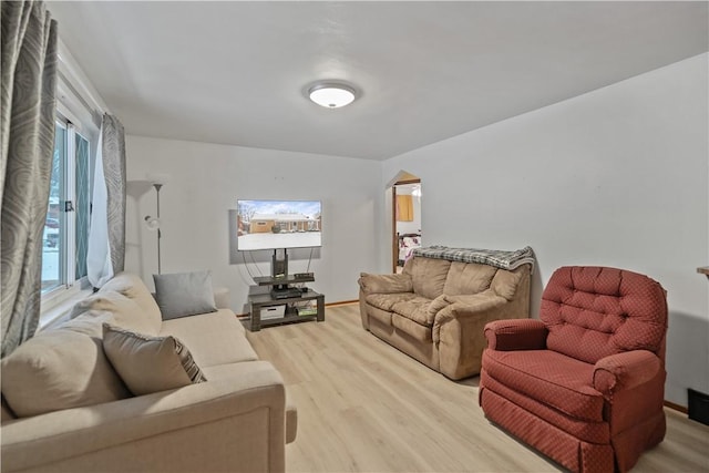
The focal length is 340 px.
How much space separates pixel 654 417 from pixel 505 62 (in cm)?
229

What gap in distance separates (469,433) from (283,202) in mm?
3441

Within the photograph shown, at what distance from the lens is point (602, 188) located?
2738 millimetres

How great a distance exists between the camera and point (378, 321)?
149 inches

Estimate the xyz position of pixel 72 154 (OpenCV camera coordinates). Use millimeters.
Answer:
(-2223, -646, 2701)

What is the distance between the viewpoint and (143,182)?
416 centimetres

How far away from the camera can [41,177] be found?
1.41m

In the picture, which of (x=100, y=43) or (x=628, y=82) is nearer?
(x=100, y=43)

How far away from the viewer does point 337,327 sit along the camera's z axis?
168 inches

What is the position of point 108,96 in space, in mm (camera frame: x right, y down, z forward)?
(-2015, -1141, 2801)

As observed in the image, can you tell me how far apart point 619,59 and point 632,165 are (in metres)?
0.78

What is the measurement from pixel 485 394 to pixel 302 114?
2.80m

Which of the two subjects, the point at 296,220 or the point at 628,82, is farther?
the point at 296,220

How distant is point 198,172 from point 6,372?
3667 millimetres

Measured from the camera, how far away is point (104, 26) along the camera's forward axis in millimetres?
1830

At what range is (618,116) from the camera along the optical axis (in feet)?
8.59

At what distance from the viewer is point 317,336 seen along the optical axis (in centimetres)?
395

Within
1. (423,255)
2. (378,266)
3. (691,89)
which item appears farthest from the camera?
(378,266)

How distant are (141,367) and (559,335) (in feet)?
7.91

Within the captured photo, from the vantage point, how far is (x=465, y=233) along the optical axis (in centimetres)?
408

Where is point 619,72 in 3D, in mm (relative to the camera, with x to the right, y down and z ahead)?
(1886, -1166, 2436)

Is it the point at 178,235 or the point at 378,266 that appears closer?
the point at 178,235

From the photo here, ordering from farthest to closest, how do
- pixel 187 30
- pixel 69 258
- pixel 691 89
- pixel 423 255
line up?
1. pixel 423 255
2. pixel 69 258
3. pixel 691 89
4. pixel 187 30
